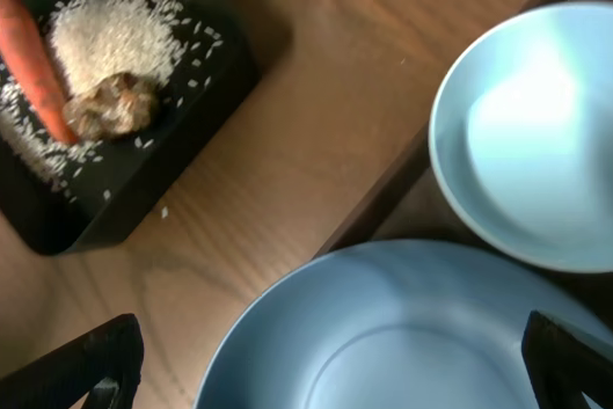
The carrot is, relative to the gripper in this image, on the left.
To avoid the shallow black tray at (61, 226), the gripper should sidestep right.
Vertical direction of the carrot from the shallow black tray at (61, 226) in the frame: up
